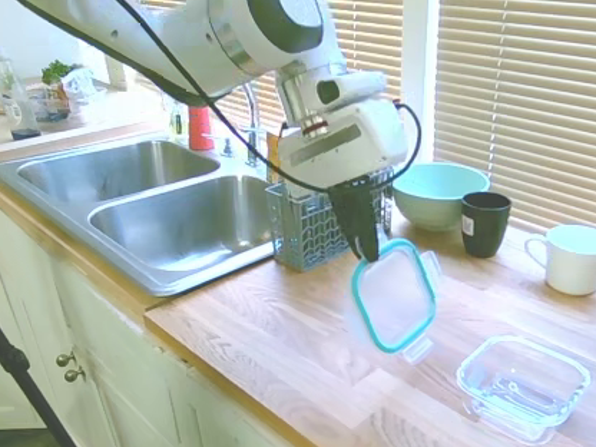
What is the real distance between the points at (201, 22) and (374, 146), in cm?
20.4
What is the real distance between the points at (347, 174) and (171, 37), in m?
0.224
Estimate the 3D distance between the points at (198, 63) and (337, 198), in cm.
21.2
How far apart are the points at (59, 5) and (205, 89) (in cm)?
16.8
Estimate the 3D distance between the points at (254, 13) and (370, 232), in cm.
26.6
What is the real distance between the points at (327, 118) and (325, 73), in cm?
4.8
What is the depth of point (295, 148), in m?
0.700
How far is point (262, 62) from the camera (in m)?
0.558
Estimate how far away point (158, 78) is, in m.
0.578
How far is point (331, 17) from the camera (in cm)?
63.5
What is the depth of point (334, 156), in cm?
64.7
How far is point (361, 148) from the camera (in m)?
0.608
